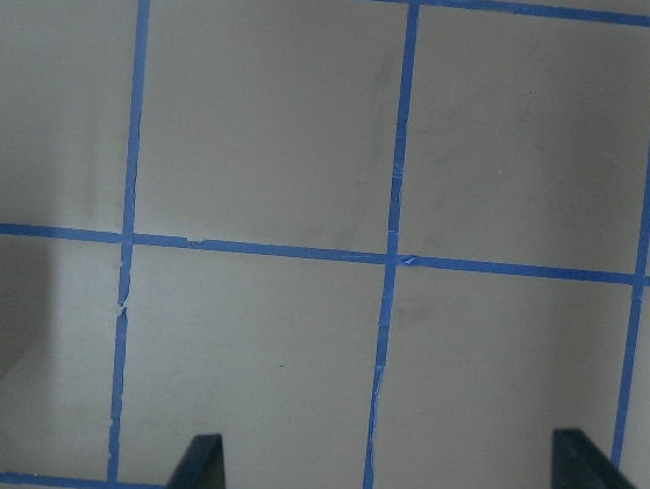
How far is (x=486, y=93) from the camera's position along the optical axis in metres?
0.492

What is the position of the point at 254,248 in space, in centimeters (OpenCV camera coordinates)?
(-6.6, 0.4, 50.3)

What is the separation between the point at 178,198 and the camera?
50.0 centimetres

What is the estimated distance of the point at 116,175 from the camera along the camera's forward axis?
1.639 ft

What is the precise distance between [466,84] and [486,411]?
30.8cm

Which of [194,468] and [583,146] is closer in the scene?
[194,468]

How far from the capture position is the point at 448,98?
19.39 inches

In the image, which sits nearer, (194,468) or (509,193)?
(194,468)

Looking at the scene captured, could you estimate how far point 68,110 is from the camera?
49.6cm

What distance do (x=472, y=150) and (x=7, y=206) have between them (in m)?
0.429

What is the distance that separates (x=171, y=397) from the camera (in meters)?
0.511

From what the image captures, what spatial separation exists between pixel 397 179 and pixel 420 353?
0.165 meters

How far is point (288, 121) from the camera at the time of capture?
0.495 meters

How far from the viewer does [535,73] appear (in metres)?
0.490

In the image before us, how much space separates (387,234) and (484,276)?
9.9 centimetres

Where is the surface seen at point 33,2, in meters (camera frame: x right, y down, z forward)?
(-0.260, -0.216, 0.491)

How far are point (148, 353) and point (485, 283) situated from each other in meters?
0.322

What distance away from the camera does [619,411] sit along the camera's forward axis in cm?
50.8

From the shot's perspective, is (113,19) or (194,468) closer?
(194,468)

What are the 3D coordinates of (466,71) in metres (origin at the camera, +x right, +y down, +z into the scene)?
(0.130, -0.158, 0.491)

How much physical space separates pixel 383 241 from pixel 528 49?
22.0 cm
